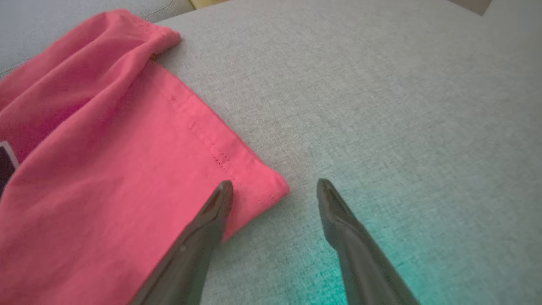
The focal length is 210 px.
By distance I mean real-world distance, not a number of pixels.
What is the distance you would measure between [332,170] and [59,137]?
0.153 metres

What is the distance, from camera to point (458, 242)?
3.75 inches

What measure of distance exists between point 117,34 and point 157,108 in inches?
3.53

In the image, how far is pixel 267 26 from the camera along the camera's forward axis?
0.203m

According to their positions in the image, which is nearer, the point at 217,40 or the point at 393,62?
the point at 393,62

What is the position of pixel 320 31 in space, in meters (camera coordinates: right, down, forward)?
(0.045, -0.128, 0.190)

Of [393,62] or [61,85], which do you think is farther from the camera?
[393,62]

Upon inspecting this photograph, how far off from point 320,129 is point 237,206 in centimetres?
6.9

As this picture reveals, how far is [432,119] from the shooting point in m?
0.129

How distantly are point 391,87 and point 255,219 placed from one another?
5.11 inches

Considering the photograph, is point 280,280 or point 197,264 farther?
point 280,280

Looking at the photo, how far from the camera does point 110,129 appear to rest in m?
0.133

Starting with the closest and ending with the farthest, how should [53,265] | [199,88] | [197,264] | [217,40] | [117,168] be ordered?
[197,264] → [53,265] → [117,168] → [199,88] → [217,40]

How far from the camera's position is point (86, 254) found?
95 mm

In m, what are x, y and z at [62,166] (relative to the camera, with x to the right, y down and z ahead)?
(-0.117, -0.002, 0.112)

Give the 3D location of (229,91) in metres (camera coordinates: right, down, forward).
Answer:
(-0.031, -0.058, 0.153)

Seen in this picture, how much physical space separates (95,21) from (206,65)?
121mm

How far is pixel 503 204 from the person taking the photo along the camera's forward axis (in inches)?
4.01

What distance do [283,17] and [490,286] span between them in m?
0.258

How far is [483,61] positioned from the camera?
0.157 m

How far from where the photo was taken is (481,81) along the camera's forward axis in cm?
14.5

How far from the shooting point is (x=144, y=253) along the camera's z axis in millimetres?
98

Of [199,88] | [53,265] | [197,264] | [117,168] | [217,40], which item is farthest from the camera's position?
[217,40]
